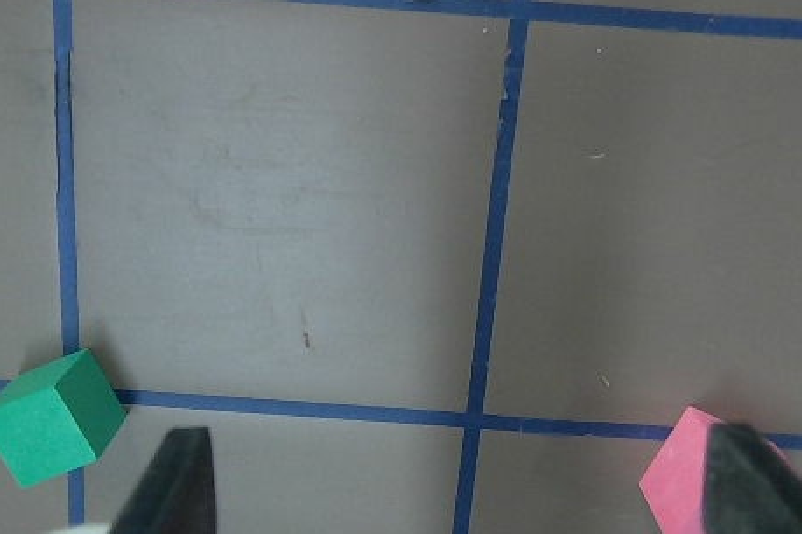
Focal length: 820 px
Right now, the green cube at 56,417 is 13.4 inches from the gripper tips.
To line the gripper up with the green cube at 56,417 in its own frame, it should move 7.8 inches left and 4.4 inches down.
